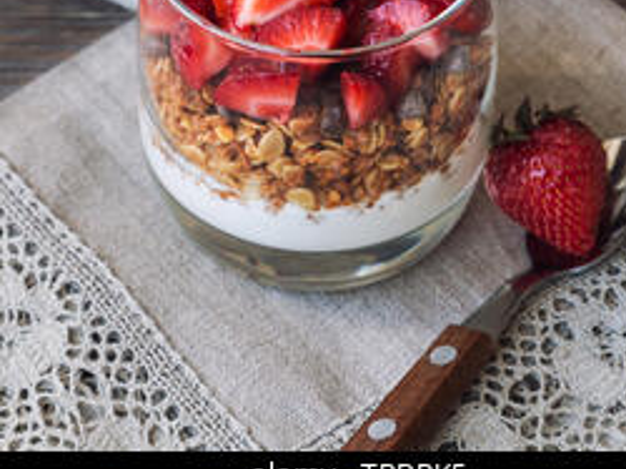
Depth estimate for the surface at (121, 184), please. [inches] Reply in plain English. The surface at (121, 184) is at a depth of 23.6 inches.
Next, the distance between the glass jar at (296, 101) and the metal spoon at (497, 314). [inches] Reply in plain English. Taking depth into account, the glass jar at (296, 101) and the metal spoon at (497, 314) are 3.2 inches apart.
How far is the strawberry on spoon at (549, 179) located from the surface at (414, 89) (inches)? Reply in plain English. Straight-line distance, the strawberry on spoon at (549, 179) to the surface at (414, 89): 2.1 inches.
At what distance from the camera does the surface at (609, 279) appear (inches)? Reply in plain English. The depth of the surface at (609, 279) is 22.9 inches.
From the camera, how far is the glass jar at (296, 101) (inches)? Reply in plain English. The camera's distance to the glass jar at (296, 101) comes out to 20.8 inches.
